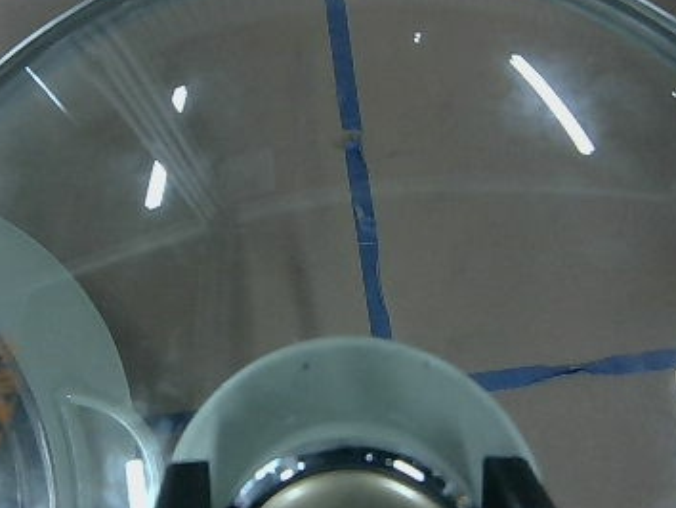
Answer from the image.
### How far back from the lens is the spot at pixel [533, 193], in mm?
443 millimeters from the camera.

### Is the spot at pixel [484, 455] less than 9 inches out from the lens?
yes

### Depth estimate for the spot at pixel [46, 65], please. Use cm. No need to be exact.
That's 20 centimeters.

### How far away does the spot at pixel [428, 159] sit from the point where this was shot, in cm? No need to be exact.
Depth: 44 centimeters.

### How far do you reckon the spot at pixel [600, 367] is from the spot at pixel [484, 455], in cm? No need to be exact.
It comes to 31 centimeters.

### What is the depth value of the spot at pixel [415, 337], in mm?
448 millimeters, roughly.

